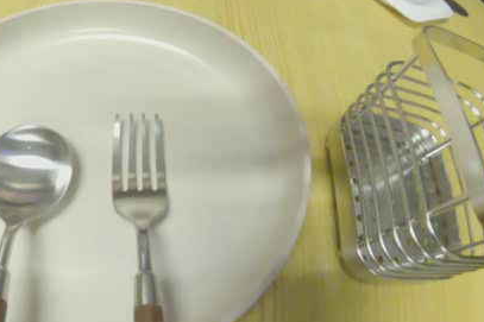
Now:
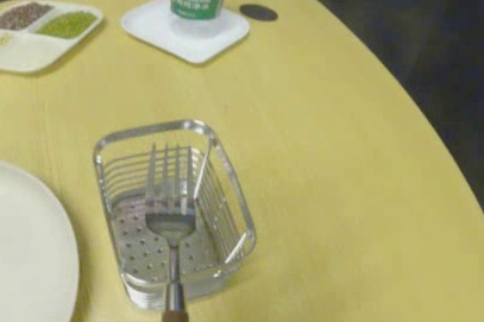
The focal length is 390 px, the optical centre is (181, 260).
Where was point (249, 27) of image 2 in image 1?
[449, 12]
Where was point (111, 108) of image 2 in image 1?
[321, 23]
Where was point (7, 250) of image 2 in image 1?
[170, 131]
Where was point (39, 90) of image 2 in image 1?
out of view
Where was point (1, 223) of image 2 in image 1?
[169, 95]
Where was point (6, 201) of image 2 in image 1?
[184, 70]
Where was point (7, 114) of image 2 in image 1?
out of view
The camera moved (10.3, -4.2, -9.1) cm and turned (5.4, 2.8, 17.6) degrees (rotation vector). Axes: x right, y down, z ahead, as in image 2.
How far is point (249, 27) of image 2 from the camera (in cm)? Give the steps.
In image 1: (449, 12)
Lens distortion: too large to triangulate
Depth ≈ 41.9 cm
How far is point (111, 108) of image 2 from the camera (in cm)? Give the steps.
In image 1: (321, 23)
Lens distortion: too large to triangulate
Depth ≈ 35.7 cm
